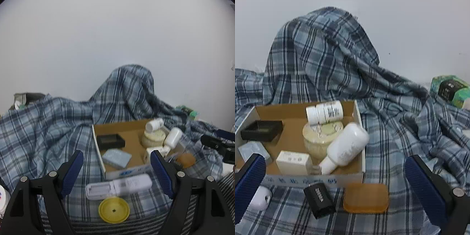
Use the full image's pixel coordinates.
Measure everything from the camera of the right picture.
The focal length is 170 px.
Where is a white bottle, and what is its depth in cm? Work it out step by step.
Position in the image: (345, 143)
Edge pixels: (331, 142), (352, 159)
Apparent span = sqrt((352 - 331)^2 + (159 - 142)^2) = 27 px
Actual span: about 3.7 cm
Depth = focal length * actual span / apparent span = 170 * 3.7 / 27 = 23.3 cm
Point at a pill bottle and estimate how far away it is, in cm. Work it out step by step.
Position in the image: (325, 112)
Edge pixels: (307, 117), (343, 109)
Apparent span = sqrt((343 - 307)^2 + (117 - 109)^2) = 37 px
Actual span: about 5.8 cm
Depth = focal length * actual span / apparent span = 170 * 5.8 / 37 = 26.6 cm
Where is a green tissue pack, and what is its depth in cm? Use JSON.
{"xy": [455, 91], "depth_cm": 33.9}
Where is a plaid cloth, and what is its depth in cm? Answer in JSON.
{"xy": [323, 55], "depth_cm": 34.4}
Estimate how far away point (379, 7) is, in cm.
39.6
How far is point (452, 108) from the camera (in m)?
0.32
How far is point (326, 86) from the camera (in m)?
0.38
